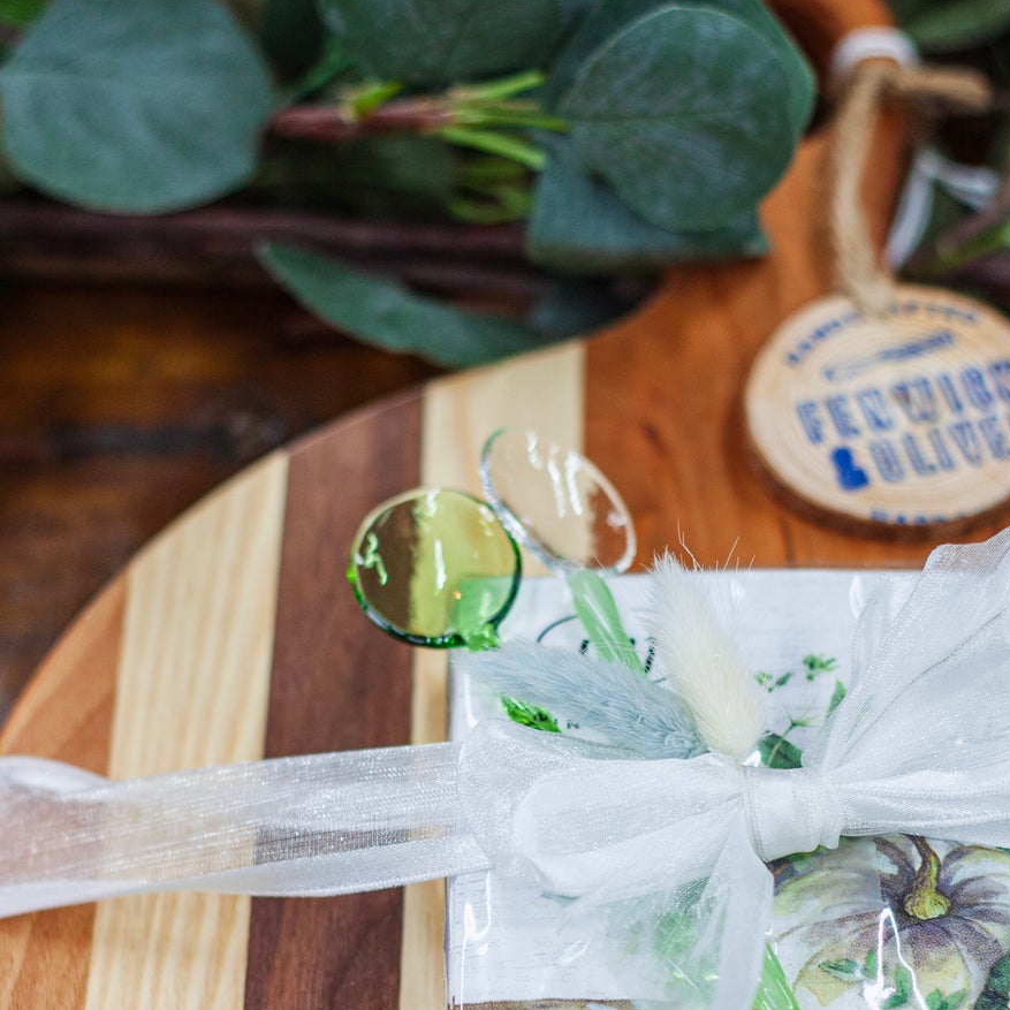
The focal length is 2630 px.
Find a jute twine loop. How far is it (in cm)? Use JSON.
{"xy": [855, 160], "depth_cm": 50.2}
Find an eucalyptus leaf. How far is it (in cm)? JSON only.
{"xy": [392, 312], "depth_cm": 49.9}
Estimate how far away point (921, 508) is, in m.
0.470
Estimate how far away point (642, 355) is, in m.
0.489
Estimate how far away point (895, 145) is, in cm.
51.8
